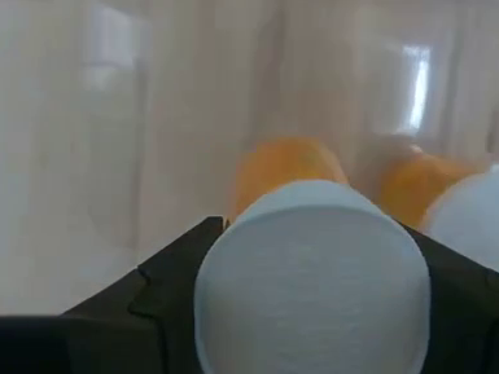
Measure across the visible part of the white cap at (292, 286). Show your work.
Actual size ≈ 4.1 cm
Edges: (196, 286), (428, 286)
Size in the image = 428 - 196 = 232 px
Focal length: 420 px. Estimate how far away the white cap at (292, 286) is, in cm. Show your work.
Depth = focal length · actual size / size in the image = 420 · 4.1 / 232 = 7.4 cm
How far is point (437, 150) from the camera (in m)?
0.161
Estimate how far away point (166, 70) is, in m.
0.170
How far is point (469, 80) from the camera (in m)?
0.156
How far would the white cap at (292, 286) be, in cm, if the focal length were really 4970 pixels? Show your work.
Depth = focal length · actual size / size in the image = 4970 · 4.1 / 232 = 87.8 cm
